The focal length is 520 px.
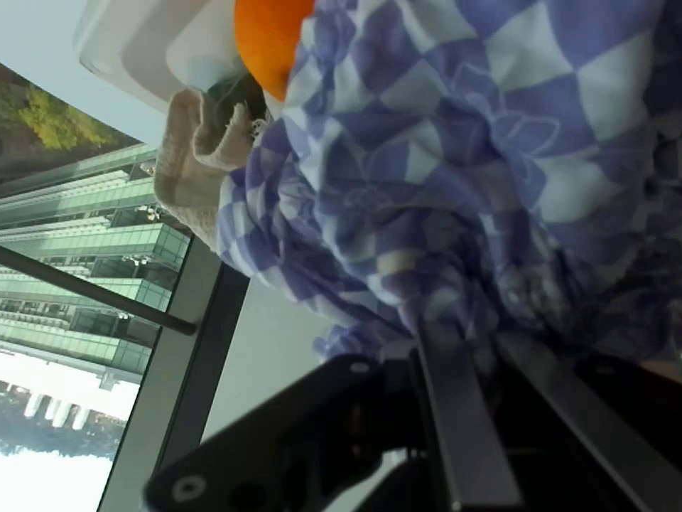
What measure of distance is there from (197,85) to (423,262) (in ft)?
0.940

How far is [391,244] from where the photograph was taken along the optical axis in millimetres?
133

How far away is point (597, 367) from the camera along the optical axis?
0.358 feet

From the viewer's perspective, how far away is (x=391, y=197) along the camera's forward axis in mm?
132

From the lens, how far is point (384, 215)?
13.4cm

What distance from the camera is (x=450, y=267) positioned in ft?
0.429

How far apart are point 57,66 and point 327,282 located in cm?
69.4

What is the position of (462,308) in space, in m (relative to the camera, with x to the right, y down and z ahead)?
(0.030, 0.013, 0.127)

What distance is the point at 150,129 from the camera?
2.628 ft

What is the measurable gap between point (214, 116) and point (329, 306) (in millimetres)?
213

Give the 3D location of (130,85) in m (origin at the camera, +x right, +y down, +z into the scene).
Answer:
(-0.149, -0.120, 0.372)

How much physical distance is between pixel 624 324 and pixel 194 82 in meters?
0.318

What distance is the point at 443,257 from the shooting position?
0.433ft

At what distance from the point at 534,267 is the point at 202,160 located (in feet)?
0.766

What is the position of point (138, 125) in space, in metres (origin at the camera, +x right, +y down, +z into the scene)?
(-0.305, -0.197, 0.795)

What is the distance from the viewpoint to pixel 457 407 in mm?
95

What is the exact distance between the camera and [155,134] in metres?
0.814

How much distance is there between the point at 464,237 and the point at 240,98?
0.783ft
